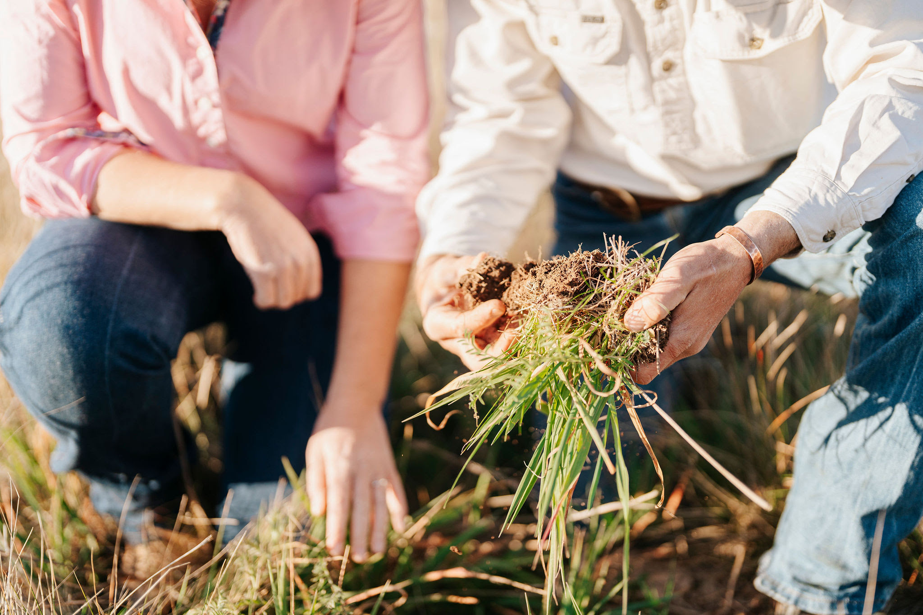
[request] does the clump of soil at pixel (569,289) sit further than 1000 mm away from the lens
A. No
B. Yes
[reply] A
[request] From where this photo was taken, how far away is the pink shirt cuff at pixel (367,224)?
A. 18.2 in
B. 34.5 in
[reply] B
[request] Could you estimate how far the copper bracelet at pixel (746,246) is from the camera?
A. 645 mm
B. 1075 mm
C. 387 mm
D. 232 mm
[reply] A
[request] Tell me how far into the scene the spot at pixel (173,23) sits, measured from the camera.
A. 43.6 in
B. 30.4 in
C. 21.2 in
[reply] B
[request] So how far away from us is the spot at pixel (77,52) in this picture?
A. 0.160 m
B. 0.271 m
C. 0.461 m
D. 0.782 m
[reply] D
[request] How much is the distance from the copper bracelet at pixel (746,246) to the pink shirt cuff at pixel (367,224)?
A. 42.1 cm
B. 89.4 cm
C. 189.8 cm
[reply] A
